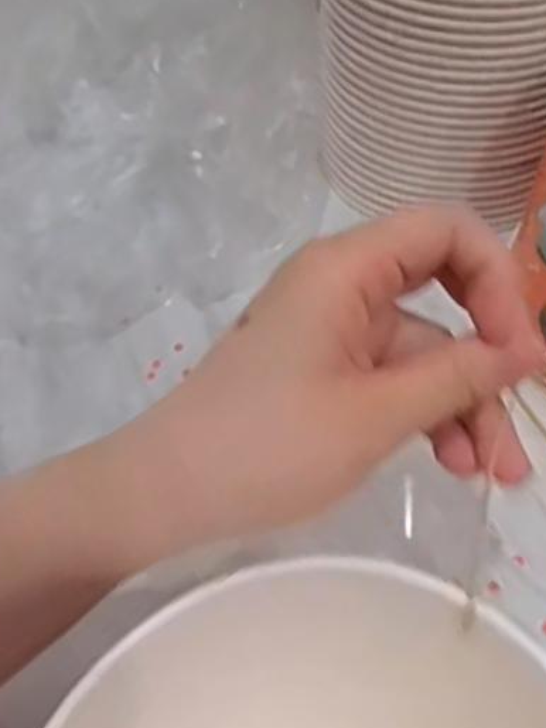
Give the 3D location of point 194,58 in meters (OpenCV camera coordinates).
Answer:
(-0.043, -0.164, 0.478)

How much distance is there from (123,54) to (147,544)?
14.85 inches

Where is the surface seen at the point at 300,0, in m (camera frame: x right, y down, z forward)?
(0.014, -0.193, 0.468)

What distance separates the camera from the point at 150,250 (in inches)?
20.94

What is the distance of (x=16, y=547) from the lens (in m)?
0.283

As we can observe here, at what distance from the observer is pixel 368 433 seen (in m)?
0.273

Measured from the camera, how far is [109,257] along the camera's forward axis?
1.734 ft

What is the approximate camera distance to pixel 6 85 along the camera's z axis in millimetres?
568

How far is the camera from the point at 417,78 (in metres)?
0.486

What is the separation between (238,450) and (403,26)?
292 mm

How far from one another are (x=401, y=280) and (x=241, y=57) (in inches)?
9.59

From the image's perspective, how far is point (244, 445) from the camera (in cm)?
27.1

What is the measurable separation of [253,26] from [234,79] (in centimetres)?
3.0

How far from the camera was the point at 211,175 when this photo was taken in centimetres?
49.7

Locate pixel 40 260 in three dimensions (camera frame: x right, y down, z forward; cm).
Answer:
(-13.1, -6.0, 52.6)

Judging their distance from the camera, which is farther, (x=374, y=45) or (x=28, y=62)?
(x=28, y=62)

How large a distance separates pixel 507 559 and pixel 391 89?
0.244 m

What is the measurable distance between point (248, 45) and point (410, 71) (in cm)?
9.1

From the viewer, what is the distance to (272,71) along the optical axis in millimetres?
477
